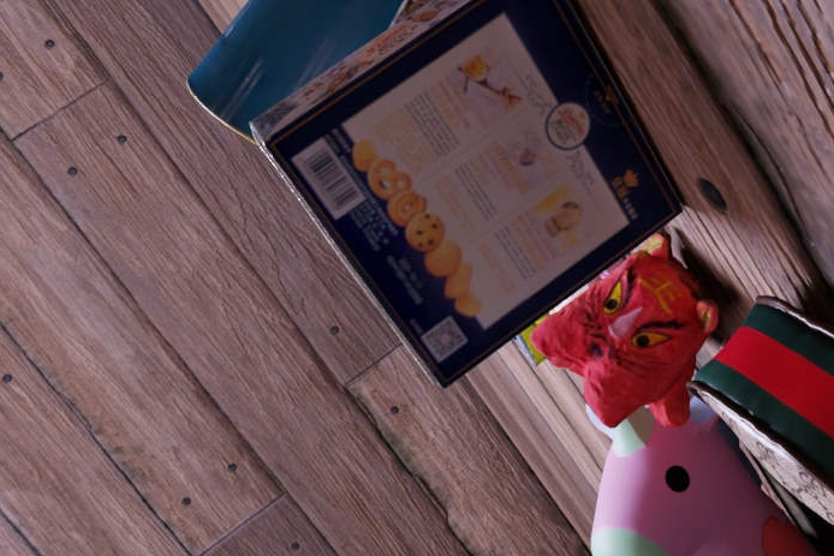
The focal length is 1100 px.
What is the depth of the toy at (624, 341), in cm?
60.2
